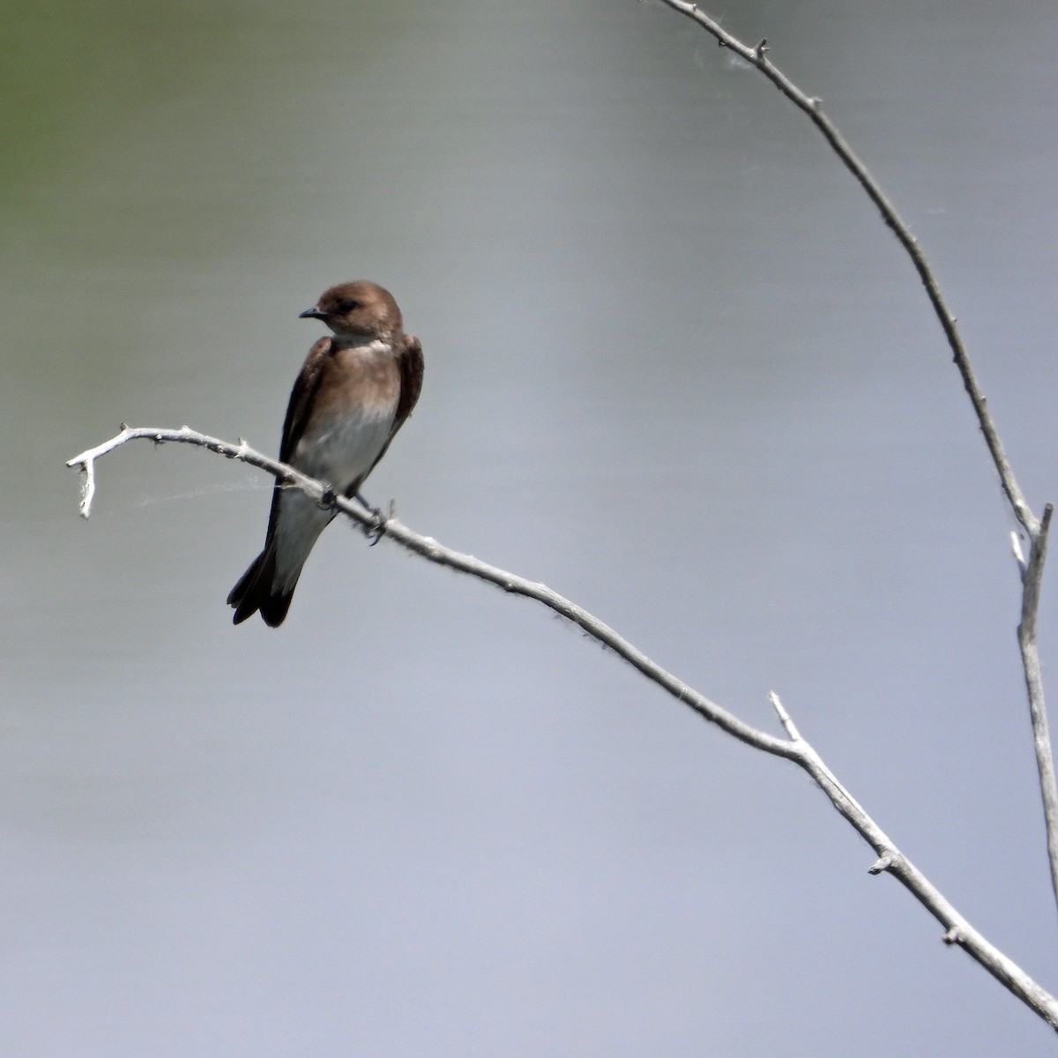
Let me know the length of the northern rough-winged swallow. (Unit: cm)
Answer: It's about 12.8 cm long.
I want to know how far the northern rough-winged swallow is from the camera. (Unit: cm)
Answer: Roughly 75.7 cm.
